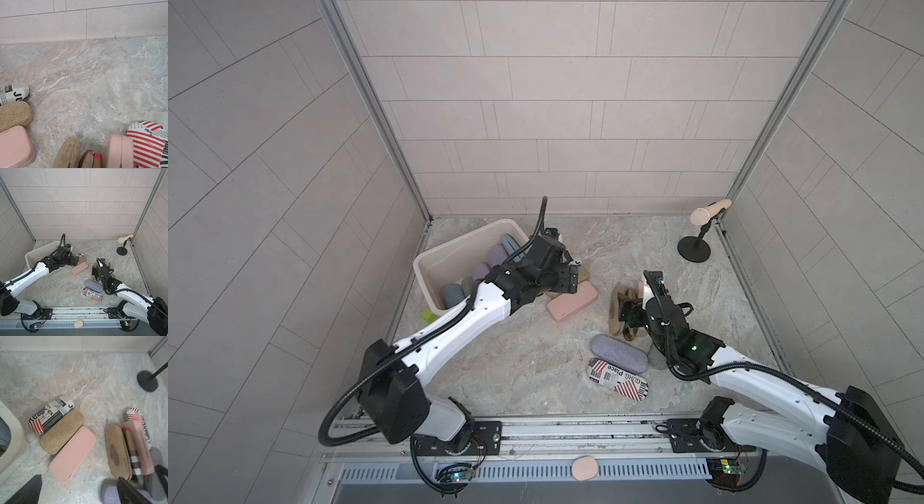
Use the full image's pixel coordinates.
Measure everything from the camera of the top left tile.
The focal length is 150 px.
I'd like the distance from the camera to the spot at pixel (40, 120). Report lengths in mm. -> 311 millimeters
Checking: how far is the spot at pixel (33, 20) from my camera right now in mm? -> 507 millimeters
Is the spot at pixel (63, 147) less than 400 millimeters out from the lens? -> yes
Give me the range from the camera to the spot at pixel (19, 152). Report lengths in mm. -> 233 millimeters
